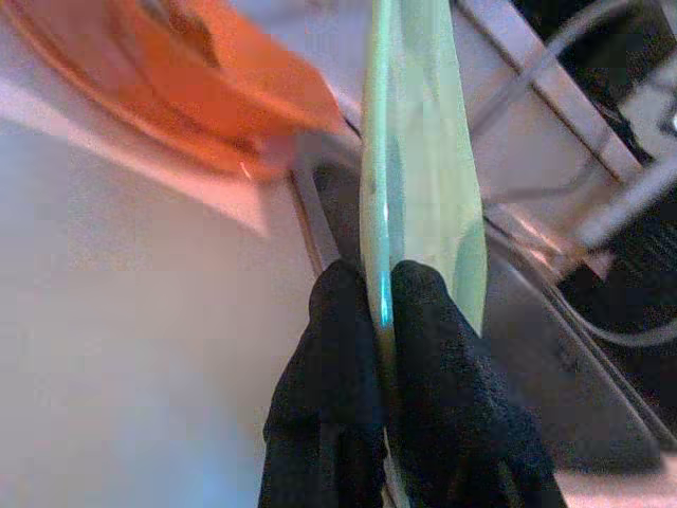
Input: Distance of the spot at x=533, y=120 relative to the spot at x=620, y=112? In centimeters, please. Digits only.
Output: 15.7
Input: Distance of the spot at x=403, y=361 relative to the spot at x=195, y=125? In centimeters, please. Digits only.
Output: 25.2
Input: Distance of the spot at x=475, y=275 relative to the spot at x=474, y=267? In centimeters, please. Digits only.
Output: 0.4
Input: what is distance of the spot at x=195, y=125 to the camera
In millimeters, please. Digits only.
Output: 275
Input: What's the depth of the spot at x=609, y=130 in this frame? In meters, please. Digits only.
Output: 0.649
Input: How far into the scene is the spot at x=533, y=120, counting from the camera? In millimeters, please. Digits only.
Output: 629
